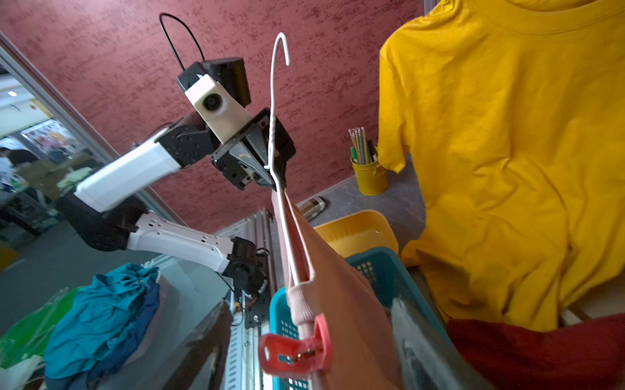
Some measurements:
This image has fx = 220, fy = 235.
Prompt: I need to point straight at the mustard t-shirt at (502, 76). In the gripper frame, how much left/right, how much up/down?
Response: right by 10.9 in / up by 3.3 in

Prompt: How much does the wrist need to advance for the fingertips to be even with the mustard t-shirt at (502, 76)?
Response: 11.4 in

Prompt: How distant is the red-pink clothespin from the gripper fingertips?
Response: 0.6 in

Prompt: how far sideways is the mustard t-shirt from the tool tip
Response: right by 10.9 in

